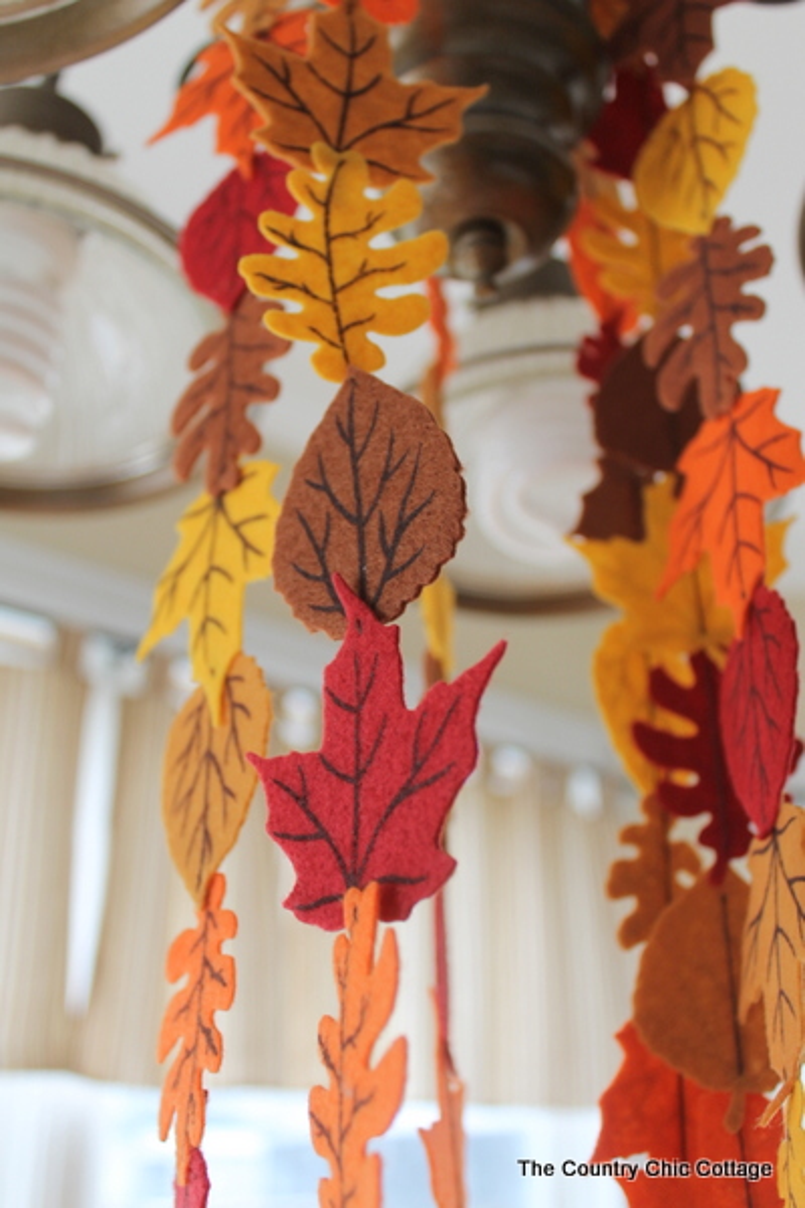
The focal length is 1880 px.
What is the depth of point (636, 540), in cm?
65.8
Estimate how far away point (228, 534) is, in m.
0.538
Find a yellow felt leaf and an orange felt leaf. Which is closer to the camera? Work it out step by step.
Yellow felt leaf: at (216, 574), depth ≈ 53.5 cm
Orange felt leaf: at (351, 1058), depth ≈ 42.4 cm
Depths: 42.4 < 53.5
Closer: orange felt leaf
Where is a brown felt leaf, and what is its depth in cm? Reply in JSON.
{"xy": [369, 506], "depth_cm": 45.1}
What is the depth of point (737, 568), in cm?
51.4
